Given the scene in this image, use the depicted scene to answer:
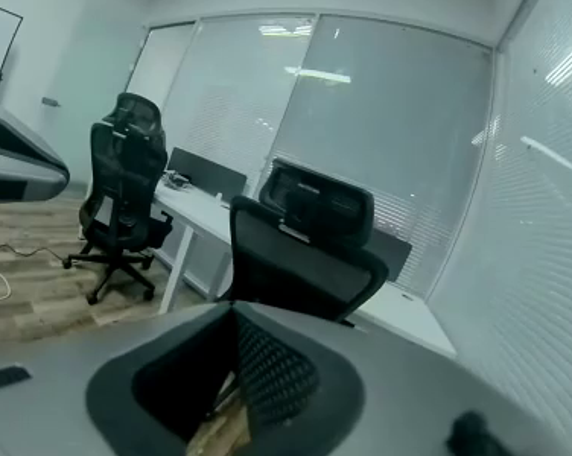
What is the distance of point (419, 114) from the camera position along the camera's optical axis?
4.153 ft

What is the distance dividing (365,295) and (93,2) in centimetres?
367.4

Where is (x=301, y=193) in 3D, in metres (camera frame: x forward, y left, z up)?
(0.579, -0.041, 0.085)

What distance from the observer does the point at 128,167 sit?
0.995m

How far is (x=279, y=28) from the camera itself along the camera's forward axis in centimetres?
147.2

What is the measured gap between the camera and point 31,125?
137.1 centimetres

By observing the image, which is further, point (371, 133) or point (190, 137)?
point (190, 137)

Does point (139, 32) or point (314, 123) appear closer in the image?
point (314, 123)

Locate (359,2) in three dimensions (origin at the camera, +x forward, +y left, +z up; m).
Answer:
(1.271, -0.672, 1.655)

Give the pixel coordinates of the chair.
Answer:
[312,248]

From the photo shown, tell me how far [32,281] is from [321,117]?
2162 mm

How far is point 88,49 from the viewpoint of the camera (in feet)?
5.006

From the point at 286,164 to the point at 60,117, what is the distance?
2.922 meters

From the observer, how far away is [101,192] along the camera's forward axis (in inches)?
40.51

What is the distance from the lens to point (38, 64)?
1139 mm

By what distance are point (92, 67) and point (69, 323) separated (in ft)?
9.146

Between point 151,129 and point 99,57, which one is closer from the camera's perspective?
point 151,129

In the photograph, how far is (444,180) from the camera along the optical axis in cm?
125.8
